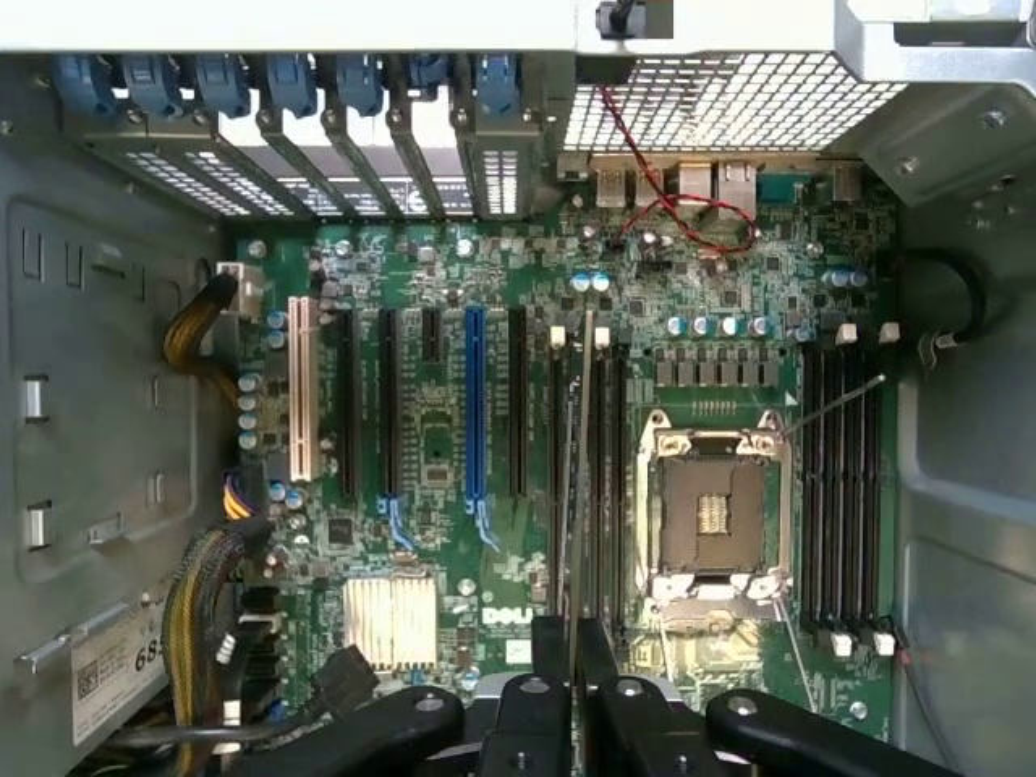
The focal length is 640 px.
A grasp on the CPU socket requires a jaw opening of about 0.078 m.
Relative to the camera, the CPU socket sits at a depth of 0.313 m.
